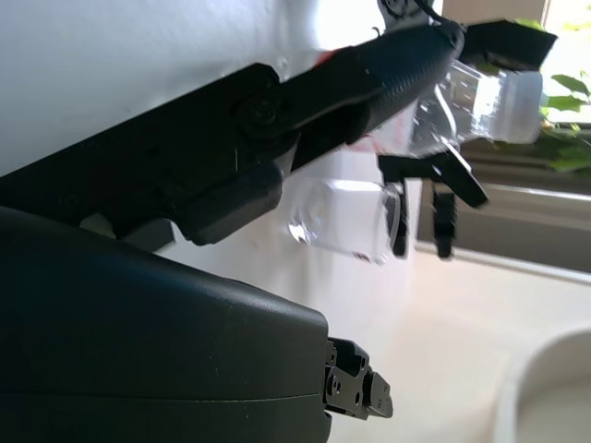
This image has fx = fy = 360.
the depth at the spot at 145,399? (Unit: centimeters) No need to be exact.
I'd estimate 6 cm.
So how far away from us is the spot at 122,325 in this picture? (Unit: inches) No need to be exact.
About 2 in.
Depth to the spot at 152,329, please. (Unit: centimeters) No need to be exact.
6 cm or so.
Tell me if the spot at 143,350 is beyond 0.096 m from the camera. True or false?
False.
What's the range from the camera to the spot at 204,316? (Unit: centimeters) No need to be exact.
Maybe 6 cm.
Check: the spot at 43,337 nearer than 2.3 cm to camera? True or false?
False.
